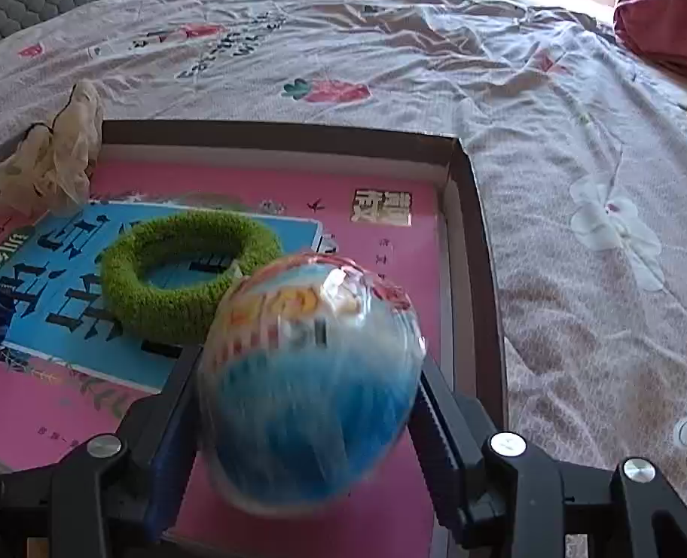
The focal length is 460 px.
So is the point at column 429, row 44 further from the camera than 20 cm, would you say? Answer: Yes.
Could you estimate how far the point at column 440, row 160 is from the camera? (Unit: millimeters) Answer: 252 mm.
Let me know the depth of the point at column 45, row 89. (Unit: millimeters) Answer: 376 mm.
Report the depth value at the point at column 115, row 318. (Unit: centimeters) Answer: 17.4 cm.
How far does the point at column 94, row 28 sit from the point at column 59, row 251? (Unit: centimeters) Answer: 54.2 cm.
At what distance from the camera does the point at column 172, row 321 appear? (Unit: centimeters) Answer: 15.2 cm.
